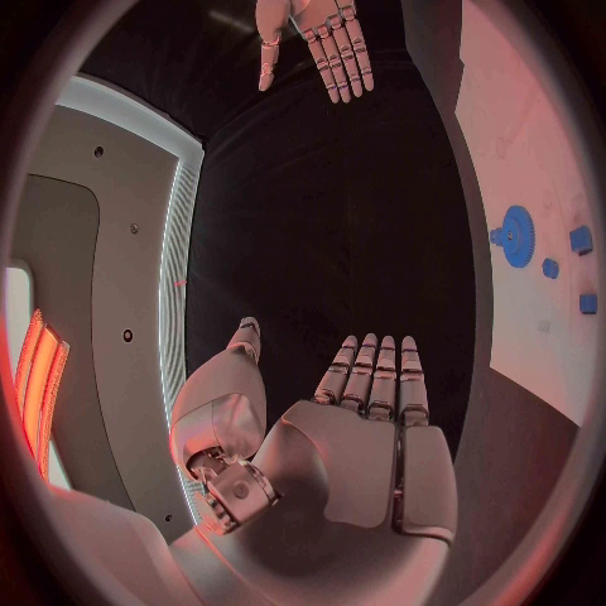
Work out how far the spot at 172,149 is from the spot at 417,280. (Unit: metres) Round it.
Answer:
1.99
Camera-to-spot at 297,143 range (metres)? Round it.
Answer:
0.79
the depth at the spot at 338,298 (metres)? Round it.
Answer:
0.68
